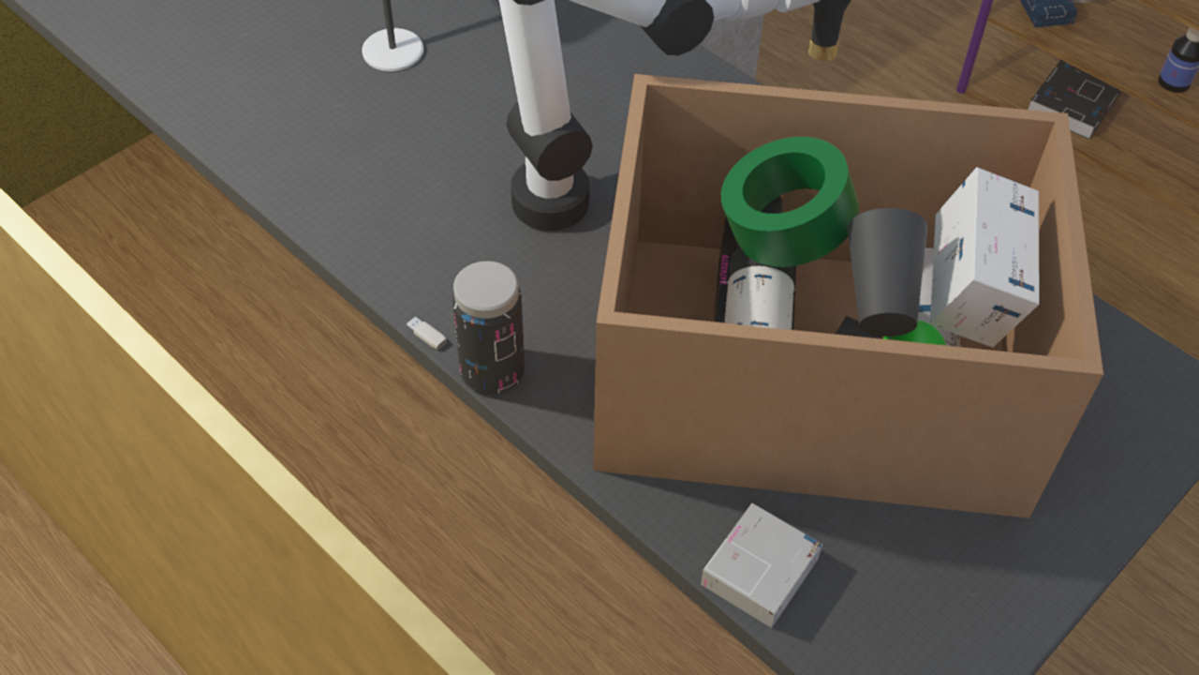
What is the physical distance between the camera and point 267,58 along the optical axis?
5.284 ft

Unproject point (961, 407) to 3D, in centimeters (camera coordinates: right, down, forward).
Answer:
(29.8, 5.7, 112.2)

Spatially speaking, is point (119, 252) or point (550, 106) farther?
point (119, 252)

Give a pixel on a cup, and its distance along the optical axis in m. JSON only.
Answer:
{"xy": [888, 269], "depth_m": 1.150}

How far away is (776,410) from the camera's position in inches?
45.48

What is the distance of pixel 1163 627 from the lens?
207.8 centimetres

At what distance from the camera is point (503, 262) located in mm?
1419

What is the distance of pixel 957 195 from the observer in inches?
48.16

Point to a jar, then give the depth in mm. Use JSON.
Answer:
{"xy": [489, 327], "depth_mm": 1228}

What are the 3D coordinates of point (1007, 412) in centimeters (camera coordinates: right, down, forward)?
(33.6, 6.2, 112.0)

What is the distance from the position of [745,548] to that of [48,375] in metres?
0.69

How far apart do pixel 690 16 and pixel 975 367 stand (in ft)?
1.48

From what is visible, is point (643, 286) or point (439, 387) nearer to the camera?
point (643, 286)

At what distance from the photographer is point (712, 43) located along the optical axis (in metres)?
2.40

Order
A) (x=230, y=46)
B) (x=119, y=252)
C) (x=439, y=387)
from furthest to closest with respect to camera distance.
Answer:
1. (x=119, y=252)
2. (x=439, y=387)
3. (x=230, y=46)

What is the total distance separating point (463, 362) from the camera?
129.0 cm

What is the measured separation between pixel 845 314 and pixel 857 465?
0.22 metres

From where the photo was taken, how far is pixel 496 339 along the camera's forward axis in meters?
1.24

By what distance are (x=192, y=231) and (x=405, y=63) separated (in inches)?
43.19
